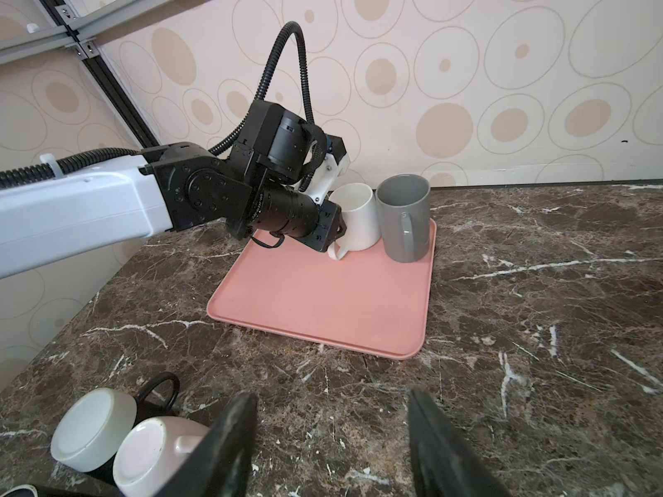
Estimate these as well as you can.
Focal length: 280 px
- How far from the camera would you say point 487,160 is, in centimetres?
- About 55.6 cm
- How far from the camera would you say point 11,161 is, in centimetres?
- About 55.4 cm
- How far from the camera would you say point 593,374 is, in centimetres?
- About 30.4 cm
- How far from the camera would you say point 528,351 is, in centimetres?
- About 33.6 cm
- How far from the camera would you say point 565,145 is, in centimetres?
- About 49.5 cm
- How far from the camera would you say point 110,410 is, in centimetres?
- About 30.8 cm
